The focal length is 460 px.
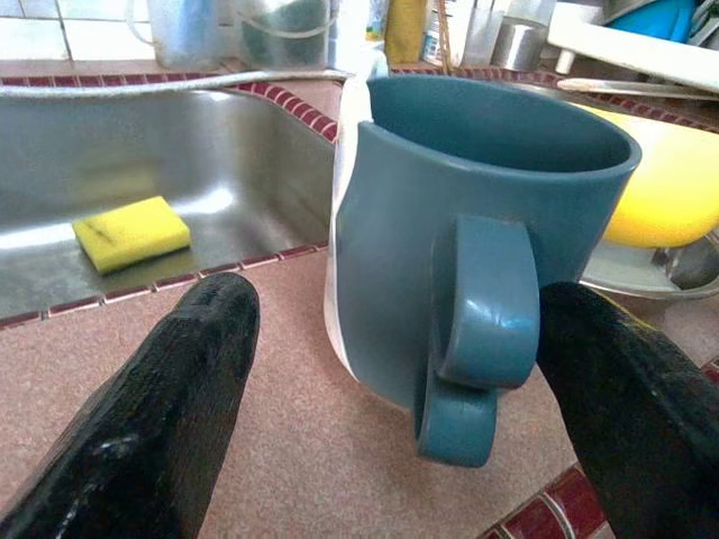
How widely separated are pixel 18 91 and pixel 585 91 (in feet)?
2.21

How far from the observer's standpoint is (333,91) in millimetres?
483

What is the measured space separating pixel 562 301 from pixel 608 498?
0.04m

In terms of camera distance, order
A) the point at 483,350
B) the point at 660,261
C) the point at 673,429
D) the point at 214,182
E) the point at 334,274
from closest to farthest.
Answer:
the point at 673,429 < the point at 483,350 < the point at 334,274 < the point at 660,261 < the point at 214,182

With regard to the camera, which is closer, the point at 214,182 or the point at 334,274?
the point at 334,274

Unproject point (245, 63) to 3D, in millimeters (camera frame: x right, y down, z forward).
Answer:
(-125, -218, 478)

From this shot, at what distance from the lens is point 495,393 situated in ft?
0.30

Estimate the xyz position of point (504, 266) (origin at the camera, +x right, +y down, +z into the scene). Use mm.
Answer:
(28, 0, 88)

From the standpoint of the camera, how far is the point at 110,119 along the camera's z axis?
0.43 metres

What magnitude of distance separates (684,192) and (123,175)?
47.5 cm

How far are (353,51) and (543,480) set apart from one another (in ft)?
1.68

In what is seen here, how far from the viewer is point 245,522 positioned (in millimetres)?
120

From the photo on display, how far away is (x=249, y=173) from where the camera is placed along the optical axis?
50.2cm

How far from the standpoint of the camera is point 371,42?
539 millimetres

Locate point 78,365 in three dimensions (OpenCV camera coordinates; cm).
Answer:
(-9.8, 3.3, 15.4)

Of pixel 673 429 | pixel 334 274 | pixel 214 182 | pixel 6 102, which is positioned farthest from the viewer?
pixel 214 182

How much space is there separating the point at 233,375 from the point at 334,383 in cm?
8.2

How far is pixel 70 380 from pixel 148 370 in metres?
0.11

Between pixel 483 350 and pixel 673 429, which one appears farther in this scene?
pixel 483 350

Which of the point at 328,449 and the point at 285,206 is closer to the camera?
the point at 328,449

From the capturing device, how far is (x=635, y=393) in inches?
2.63

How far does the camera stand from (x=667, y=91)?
2.091 feet

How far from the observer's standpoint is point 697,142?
0.16 m
